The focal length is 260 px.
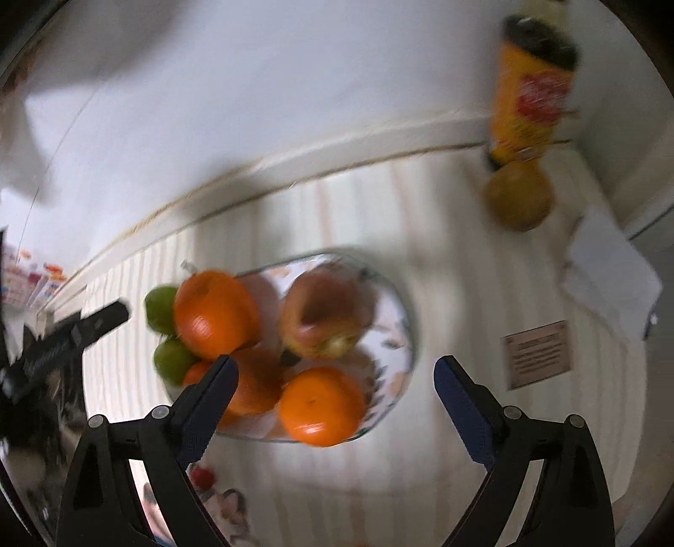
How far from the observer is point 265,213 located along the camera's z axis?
29.1cm

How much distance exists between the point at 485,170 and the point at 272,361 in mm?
279

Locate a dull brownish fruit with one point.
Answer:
(518,195)

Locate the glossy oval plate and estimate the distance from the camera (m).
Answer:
[399,337], 0.201 m

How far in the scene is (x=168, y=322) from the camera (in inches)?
8.60

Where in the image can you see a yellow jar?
(530, 97)

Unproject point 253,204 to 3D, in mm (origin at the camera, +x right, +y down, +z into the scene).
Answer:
(-104, -101, 299)

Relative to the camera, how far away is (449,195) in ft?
0.780

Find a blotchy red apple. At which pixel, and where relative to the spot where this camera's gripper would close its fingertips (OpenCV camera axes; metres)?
(324,313), offset (-0.011, -0.019, 0.048)

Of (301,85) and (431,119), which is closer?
(301,85)

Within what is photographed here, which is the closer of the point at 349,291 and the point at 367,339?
the point at 349,291

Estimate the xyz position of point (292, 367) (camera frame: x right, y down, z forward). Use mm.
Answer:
(-43, 74, 231)

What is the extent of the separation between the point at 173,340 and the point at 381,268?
0.220 m

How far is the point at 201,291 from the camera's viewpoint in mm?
195

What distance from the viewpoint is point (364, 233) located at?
0.830 ft

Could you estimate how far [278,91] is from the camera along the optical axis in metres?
0.176

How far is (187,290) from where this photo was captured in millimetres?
198

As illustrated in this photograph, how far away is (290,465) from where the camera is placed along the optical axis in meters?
0.220

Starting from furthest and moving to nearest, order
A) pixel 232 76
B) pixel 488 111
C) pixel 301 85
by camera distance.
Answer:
pixel 488 111, pixel 301 85, pixel 232 76

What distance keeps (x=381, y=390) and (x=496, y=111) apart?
26.3cm

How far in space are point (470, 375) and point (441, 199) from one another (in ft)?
0.556
